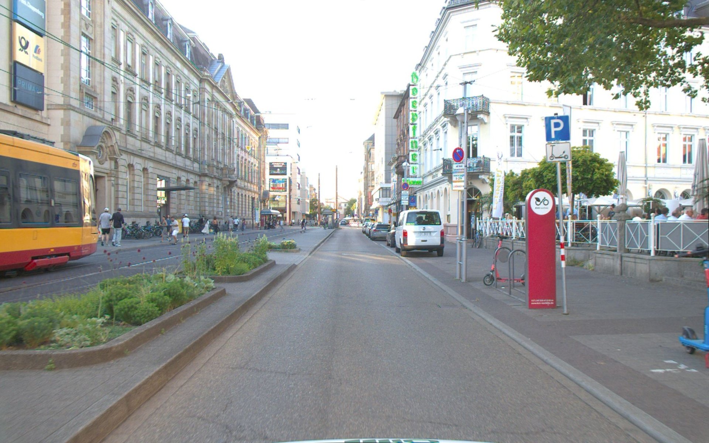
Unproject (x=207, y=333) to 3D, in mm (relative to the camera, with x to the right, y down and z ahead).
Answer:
(-1848, 1333, 7220)

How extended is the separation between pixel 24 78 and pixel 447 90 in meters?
27.7

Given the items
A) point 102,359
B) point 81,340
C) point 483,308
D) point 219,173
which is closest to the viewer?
point 102,359

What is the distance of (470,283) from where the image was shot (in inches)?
571

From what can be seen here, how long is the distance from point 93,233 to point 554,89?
14362 millimetres

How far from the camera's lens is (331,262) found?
69.5ft

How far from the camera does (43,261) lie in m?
15.3

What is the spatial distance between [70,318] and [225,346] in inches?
71.0

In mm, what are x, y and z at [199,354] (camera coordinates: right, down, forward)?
(-1760, 1426, 6512)

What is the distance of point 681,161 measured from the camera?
4487 cm

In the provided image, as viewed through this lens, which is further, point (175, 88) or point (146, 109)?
point (175, 88)

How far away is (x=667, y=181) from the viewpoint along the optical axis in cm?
4448

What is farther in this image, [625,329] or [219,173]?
[219,173]

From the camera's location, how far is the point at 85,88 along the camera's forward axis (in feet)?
122

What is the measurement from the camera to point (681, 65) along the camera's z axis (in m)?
15.4

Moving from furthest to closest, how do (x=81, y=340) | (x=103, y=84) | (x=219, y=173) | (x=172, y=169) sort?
(x=219, y=173) → (x=172, y=169) → (x=103, y=84) → (x=81, y=340)

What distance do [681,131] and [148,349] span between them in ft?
156

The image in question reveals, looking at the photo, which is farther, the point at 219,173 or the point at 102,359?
the point at 219,173

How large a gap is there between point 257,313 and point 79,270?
359 inches

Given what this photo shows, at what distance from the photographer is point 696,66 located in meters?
16.9

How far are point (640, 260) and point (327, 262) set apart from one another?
10.3 meters

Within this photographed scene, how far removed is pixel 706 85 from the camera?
1684 centimetres

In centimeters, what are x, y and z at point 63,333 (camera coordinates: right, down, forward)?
(-306, 114, 614)
